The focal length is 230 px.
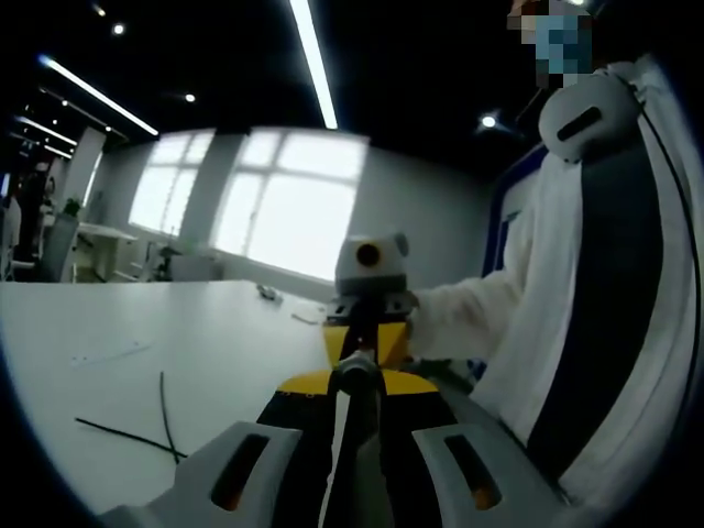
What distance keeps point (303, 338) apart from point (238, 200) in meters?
2.224

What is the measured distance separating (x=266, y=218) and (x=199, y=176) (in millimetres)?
1308

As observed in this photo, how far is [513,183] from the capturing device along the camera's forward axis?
6.143 ft

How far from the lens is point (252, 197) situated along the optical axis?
2.509m

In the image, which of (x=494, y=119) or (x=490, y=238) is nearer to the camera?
(x=494, y=119)

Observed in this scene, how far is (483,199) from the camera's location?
7.656 ft

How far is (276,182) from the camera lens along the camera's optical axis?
2497 mm

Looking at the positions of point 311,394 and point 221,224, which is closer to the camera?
point 311,394

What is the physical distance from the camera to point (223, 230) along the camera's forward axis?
251.8cm

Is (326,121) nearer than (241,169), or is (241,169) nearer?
(326,121)

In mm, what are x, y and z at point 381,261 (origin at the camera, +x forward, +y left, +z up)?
(242, -27, 5)

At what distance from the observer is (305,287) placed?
2460 millimetres

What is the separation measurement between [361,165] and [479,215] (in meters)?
1.445

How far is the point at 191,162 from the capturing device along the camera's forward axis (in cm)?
252.3

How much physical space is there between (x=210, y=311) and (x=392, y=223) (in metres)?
1.924

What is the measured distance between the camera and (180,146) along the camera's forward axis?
2542mm

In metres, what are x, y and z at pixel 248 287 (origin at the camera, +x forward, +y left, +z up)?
(1.794, 0.888, -0.180)

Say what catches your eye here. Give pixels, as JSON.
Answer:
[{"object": "cable gland", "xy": [354, 373]}]
